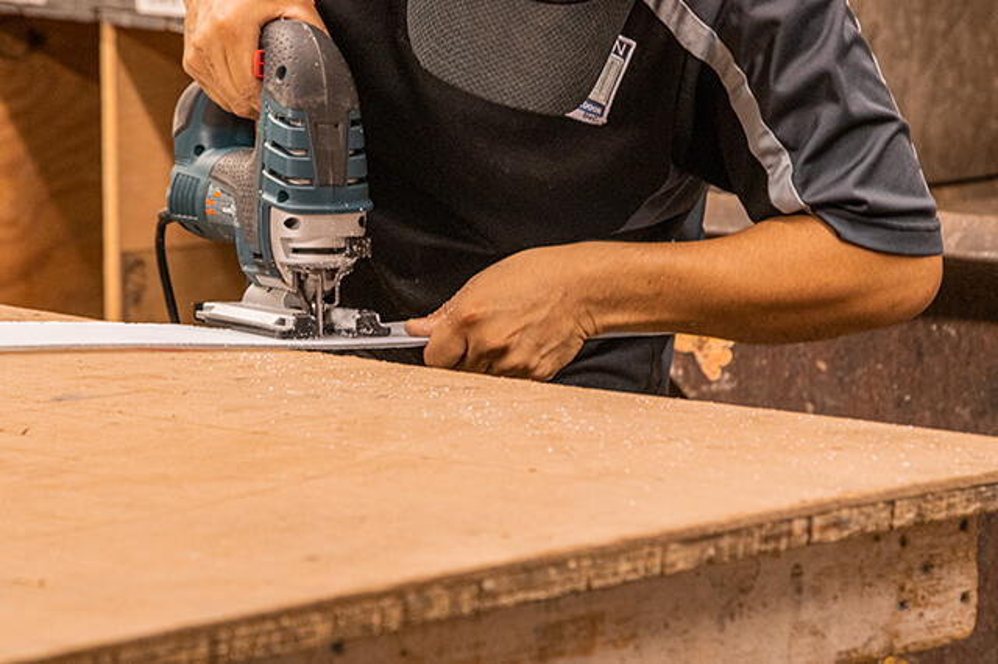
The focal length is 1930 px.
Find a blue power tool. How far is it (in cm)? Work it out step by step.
Pixel: (281, 189)
Endpoints: (272, 24), (290, 335)
Size in the image = √((290 − 272)² + (335 − 24)²) = 312 px
True size ≈ 21.0 cm
Distance from the camera = focal length × true size / size in the image = 1930 × 21.0 / 312 = 129.9 cm
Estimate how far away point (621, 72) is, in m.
1.32
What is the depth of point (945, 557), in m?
0.96
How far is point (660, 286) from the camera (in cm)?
127.6
